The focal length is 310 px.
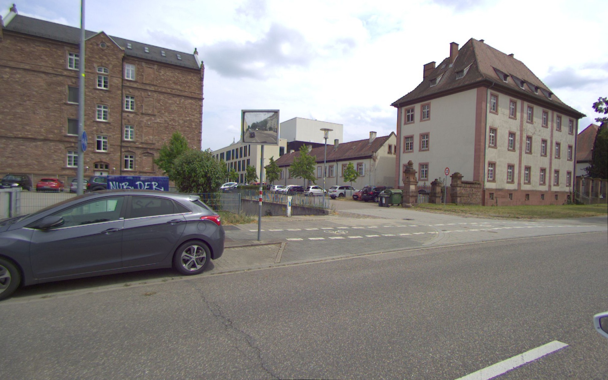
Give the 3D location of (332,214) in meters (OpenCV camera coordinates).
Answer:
(1.38, 1.11, 16.28)

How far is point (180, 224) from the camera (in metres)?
5.48

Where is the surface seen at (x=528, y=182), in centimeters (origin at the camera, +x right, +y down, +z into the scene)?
(2568, -107, 3613)

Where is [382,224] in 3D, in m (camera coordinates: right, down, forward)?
(3.10, 1.24, 12.69)

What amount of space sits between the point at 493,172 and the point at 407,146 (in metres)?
9.69

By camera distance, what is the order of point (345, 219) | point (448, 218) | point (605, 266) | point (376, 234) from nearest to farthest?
point (605, 266) → point (376, 234) → point (345, 219) → point (448, 218)

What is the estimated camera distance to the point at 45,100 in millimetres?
37111

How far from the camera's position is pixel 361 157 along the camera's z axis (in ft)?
147

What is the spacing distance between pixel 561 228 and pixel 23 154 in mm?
49656

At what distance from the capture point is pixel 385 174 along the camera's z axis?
43.9m

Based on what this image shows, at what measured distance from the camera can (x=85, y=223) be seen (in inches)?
185

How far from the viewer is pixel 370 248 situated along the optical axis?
796 centimetres

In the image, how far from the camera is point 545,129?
38.0m

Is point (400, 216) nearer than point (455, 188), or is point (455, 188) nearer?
point (400, 216)

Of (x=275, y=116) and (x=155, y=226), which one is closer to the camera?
(x=155, y=226)

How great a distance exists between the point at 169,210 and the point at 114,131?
42.0 meters

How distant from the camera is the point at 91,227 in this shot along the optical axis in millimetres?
4766

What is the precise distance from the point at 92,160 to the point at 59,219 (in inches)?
1658

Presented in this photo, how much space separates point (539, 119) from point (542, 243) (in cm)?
3623

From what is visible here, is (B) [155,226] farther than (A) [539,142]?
No

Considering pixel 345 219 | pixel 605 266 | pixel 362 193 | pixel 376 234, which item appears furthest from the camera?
pixel 362 193

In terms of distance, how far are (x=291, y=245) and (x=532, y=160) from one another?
39.5m

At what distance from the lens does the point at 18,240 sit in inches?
168
